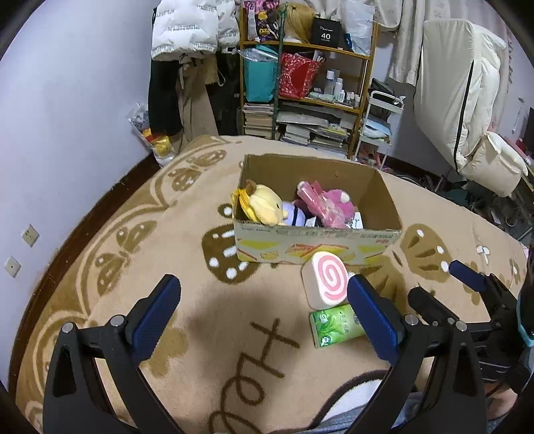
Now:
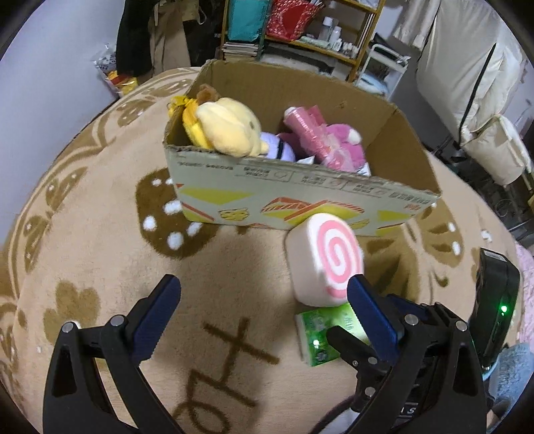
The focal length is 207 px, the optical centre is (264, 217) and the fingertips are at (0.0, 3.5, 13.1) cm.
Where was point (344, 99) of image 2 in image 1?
[337, 171]
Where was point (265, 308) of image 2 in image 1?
[289, 312]
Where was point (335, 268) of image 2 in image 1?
[330, 283]
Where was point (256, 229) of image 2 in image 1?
[283, 265]
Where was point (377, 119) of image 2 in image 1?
[363, 180]
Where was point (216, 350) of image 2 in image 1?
[259, 339]
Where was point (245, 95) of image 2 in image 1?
[271, 175]
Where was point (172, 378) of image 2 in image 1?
[228, 359]
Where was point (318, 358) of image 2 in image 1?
[323, 340]
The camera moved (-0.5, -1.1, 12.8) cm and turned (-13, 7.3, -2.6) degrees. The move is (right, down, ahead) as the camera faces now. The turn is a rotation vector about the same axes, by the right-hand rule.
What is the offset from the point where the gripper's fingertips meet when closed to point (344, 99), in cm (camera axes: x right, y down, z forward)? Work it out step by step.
Match in image 1: (337, 171)
Lens distortion: too large to triangulate
Estimated depth ≈ 21.0 cm
Right of the camera ≈ 9.9 cm
Down from the camera ≈ -14.5 cm
From the fingertips = (right, down, depth) - fingertips = (9.9, -14.5, 21.0) - (0.0, 3.5, 13.1) = (9.9, -18.0, 7.9) cm
Is that point where the fingertips would close? no
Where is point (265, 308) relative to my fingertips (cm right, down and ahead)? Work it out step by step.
Match in image 1: (289, 312)
Lens distortion: too large to triangulate
Estimated depth ≈ 18.0 cm
Right of the camera ≈ 0.1 cm
Down from the camera ≈ 8.5 cm
From the fingertips = (right, down, depth) - fingertips = (0.1, 8.5, 18.0) - (0.0, 3.5, 13.1) = (0.1, 5.0, 4.9) cm
Is that point where the fingertips would close? no
